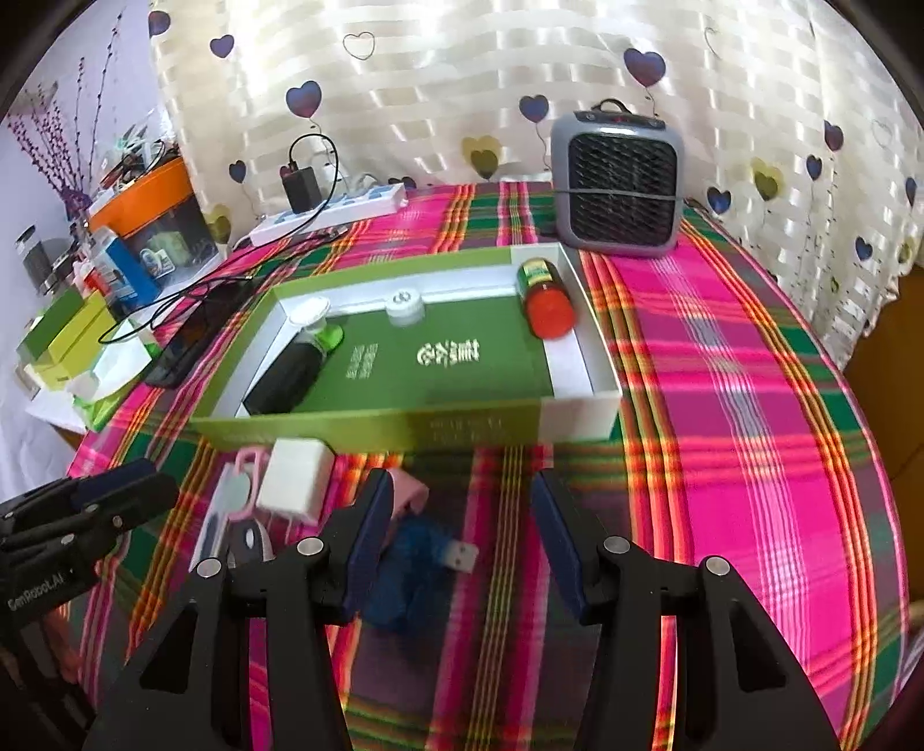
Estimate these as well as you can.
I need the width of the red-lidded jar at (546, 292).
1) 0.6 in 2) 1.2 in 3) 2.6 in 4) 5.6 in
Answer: 2
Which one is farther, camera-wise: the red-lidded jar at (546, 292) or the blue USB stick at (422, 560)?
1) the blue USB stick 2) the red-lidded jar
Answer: 2
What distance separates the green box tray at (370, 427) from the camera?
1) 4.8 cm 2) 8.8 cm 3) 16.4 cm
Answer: 3
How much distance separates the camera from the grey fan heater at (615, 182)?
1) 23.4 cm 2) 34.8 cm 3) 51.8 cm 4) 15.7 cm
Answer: 1
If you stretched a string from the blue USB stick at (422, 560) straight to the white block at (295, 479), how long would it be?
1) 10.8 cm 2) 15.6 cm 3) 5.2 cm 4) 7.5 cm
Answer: 4
